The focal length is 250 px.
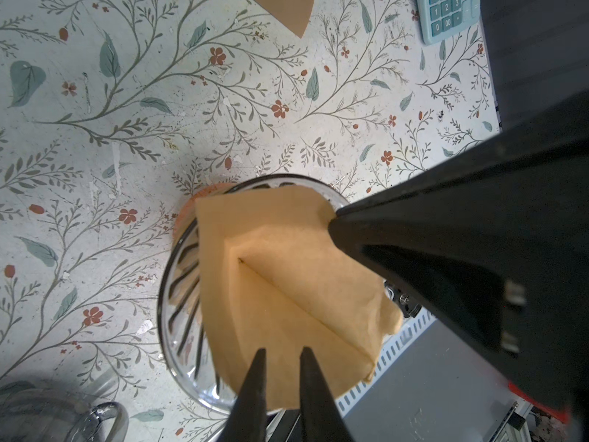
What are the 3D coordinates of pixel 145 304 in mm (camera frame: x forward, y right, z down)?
(230, -143, 75)

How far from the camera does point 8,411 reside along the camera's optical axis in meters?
0.171

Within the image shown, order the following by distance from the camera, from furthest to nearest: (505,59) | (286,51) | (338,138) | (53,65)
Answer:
(505,59)
(338,138)
(286,51)
(53,65)

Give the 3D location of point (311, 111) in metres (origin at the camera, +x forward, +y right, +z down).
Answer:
(0.287, 0.019, -0.118)

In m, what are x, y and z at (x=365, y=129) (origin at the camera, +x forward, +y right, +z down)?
(0.324, 0.091, -0.110)

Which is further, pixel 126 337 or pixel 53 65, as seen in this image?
pixel 126 337

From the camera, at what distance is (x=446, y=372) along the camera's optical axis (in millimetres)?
458

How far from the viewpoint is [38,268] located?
7.53 inches

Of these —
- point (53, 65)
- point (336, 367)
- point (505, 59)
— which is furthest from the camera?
point (505, 59)

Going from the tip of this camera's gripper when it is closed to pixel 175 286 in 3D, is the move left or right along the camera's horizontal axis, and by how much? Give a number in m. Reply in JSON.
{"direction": "left", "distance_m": 0.043}

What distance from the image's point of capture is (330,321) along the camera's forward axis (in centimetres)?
13.1

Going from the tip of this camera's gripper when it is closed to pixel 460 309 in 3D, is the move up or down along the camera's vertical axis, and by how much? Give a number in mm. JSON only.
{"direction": "up", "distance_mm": 23}

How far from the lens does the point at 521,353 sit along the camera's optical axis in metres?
0.069

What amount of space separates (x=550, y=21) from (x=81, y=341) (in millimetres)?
721

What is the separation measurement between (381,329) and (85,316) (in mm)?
244

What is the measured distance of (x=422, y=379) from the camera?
429 mm

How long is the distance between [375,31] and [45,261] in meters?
0.414

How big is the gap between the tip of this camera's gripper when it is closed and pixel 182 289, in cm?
4.9

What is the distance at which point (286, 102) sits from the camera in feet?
0.893

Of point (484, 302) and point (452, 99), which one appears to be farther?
point (452, 99)

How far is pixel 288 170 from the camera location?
282 mm

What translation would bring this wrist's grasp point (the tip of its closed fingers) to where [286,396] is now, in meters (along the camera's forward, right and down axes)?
(0.007, 0.002, 0.016)

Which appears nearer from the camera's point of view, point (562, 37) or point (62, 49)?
point (62, 49)

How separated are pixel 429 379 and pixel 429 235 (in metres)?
0.487

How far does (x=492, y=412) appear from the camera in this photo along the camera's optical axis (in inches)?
21.50

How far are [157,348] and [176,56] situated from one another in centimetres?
26.0

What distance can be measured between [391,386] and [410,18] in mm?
497
